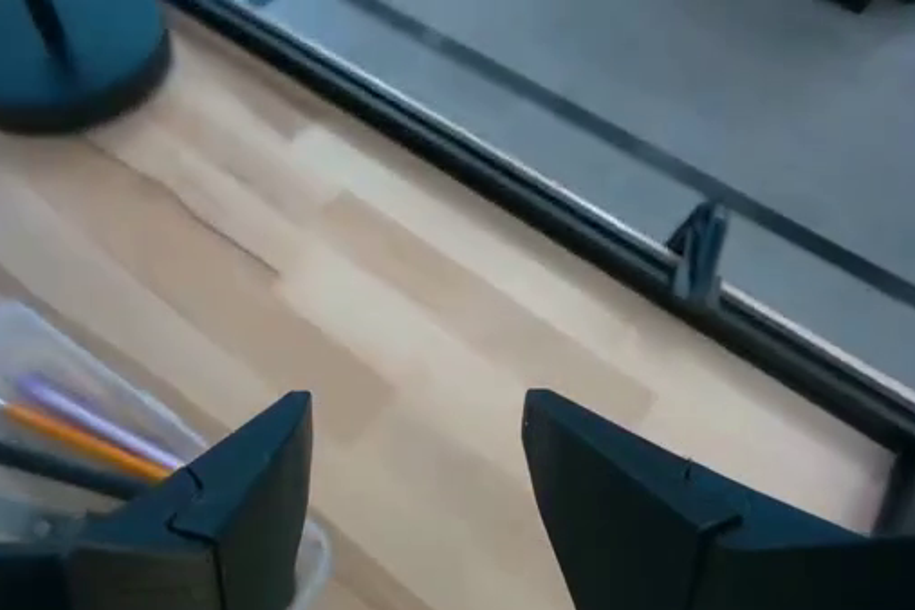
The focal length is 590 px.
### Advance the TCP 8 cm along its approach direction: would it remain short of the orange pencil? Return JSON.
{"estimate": true}

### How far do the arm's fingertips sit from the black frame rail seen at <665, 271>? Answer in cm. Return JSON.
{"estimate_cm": 28.6}

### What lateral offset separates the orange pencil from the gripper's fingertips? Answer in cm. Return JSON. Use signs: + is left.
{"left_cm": 19.1}

